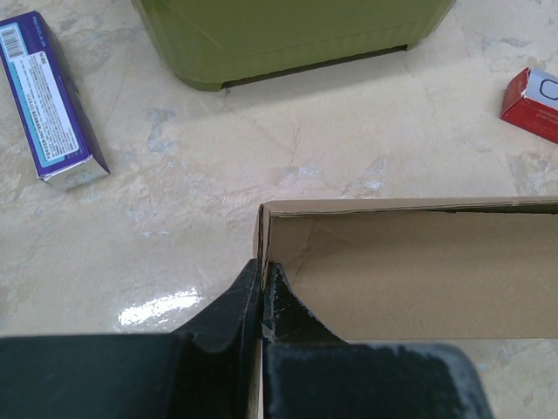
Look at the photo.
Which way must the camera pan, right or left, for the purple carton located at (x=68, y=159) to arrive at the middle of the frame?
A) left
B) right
A

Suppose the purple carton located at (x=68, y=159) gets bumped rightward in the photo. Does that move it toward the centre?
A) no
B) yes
B

